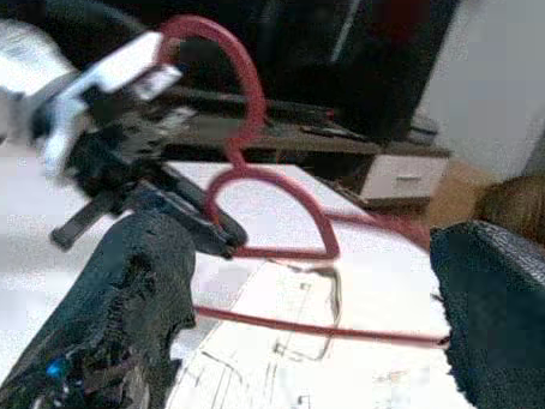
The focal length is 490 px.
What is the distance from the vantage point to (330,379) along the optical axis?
16.81 inches

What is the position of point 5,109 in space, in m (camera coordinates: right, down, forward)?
(-0.174, -0.062, 0.315)

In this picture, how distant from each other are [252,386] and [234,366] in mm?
24

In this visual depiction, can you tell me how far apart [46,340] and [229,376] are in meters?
0.357

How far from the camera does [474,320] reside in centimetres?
8.4

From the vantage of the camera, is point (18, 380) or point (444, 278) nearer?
point (18, 380)

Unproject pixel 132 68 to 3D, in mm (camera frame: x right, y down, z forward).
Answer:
(-86, -84, 299)

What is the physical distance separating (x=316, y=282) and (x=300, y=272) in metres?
0.021

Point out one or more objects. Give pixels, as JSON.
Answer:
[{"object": "hanger", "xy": [252, 188]}]

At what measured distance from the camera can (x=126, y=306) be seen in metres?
0.069

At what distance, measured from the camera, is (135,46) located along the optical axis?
301 mm

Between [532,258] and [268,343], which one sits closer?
[532,258]

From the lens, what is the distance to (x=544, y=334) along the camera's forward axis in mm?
66

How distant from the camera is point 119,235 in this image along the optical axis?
0.083 meters

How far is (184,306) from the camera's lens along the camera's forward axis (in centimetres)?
9.5

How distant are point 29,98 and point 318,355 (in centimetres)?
31.9

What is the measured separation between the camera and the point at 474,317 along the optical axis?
83 millimetres

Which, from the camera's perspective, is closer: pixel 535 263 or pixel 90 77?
pixel 535 263
